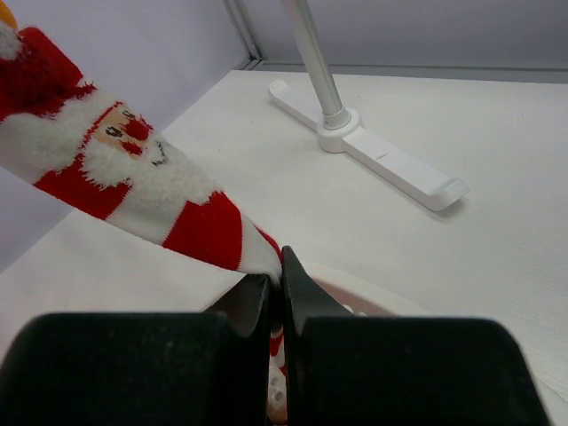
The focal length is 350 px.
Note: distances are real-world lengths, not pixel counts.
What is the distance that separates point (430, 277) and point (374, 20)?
1.521 feet

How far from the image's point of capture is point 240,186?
18.12 inches

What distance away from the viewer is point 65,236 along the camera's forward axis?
1.784 ft

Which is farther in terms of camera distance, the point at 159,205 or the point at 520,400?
the point at 159,205

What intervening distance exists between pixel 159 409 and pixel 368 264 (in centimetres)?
29.7

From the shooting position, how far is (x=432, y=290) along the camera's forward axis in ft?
0.90

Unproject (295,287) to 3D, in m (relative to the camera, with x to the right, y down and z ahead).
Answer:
(0.003, 0.020, 0.098)

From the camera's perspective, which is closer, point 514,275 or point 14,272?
point 514,275

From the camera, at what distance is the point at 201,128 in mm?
613

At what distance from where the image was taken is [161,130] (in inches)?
27.16

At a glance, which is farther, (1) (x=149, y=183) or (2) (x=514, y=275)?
(2) (x=514, y=275)

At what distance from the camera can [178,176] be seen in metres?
0.10

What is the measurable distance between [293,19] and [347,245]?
0.734 ft

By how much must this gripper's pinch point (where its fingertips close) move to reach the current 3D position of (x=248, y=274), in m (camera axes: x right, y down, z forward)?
(-0.008, 0.000, -0.041)

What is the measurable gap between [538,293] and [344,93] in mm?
369

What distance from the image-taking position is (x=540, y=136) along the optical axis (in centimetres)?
33.4

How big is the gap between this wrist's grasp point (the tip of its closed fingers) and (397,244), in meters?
0.20

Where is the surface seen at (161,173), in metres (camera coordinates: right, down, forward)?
(-0.036, -0.012, 0.101)

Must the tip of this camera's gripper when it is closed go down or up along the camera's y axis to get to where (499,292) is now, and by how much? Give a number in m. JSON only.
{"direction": "down", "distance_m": 0.039}

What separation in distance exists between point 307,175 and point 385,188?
10.1cm

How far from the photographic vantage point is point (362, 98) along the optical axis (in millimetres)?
489

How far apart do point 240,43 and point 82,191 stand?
77.0 centimetres

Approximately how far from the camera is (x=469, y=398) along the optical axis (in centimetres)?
3.0

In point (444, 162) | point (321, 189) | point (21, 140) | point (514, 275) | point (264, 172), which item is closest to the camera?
point (21, 140)

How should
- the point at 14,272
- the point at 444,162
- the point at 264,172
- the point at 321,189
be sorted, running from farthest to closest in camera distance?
the point at 14,272
the point at 264,172
the point at 321,189
the point at 444,162

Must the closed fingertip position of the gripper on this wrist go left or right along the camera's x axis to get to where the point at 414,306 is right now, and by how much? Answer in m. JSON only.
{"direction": "right", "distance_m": 0.073}

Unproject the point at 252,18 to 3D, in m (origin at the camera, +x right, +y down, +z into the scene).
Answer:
(-0.068, -0.414, 0.728)
